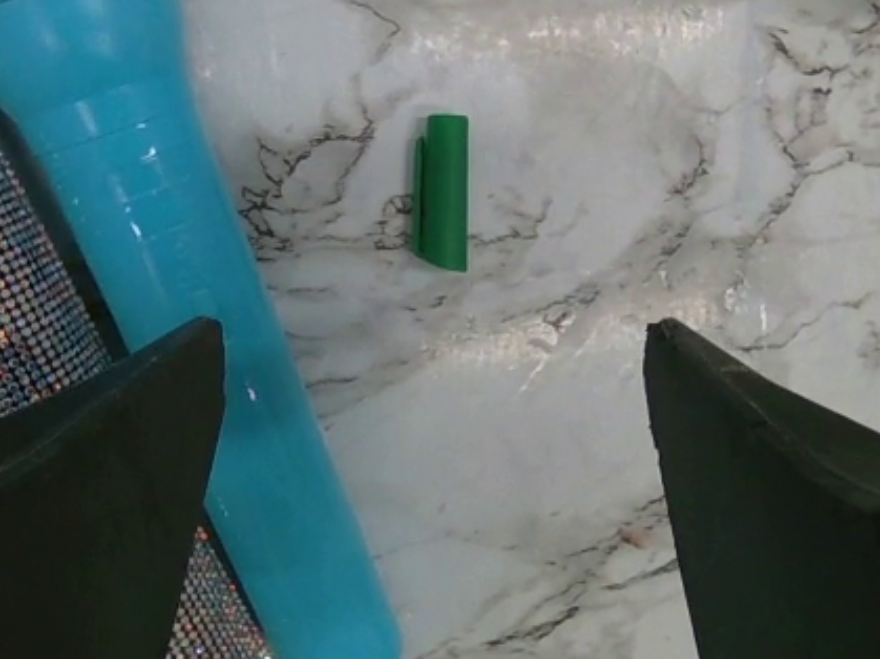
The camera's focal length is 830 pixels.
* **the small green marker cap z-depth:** 21.9 cm
